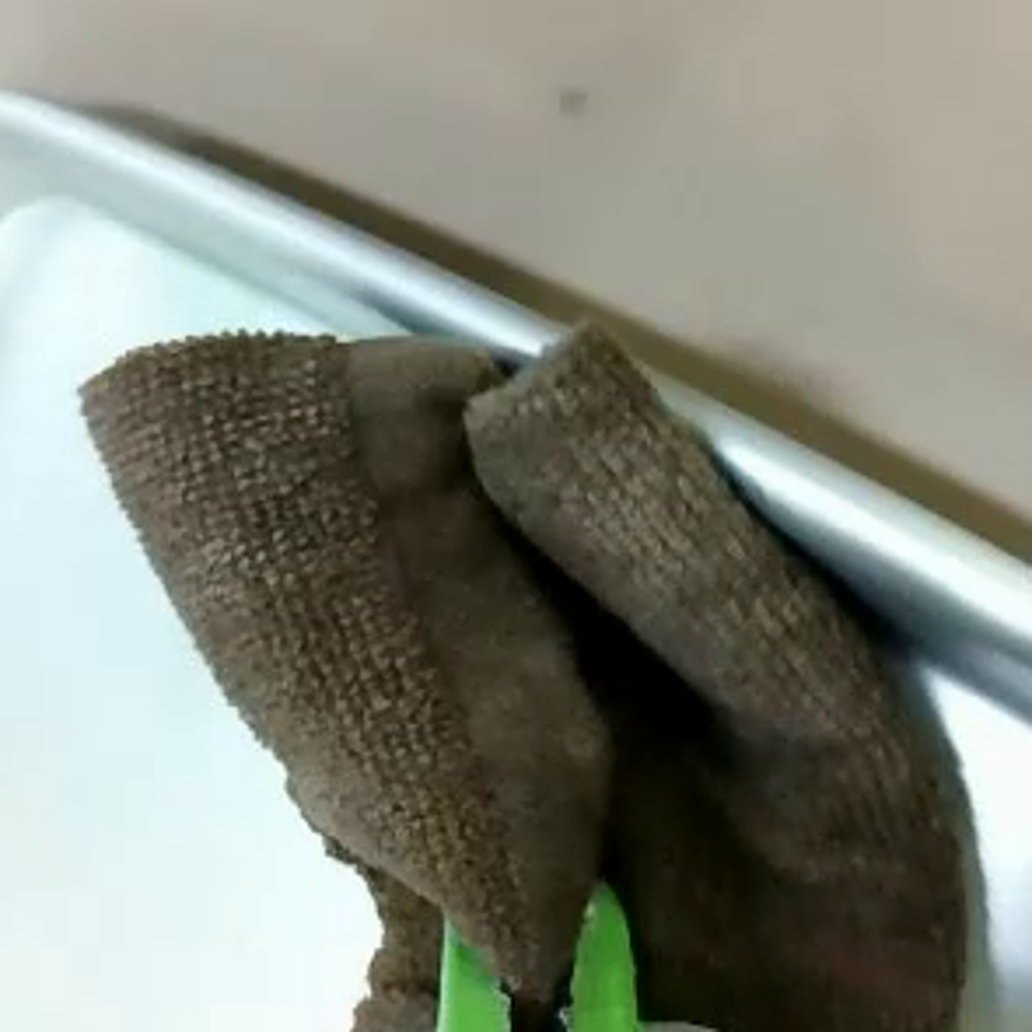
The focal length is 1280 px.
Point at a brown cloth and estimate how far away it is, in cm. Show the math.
Location: (533, 662)
Opposite edges: (312, 820), (834, 598)
Span in pixels = √((834 - 312)² + (820 - 598)²) = 567 px
Real span ≈ 5.7 cm
Depth = focal length · real span / span in pixels = 1280 · 5.7 / 567 = 12.9 cm
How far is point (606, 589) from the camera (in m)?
0.128
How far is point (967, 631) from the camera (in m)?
0.132
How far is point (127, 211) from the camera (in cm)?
20.7
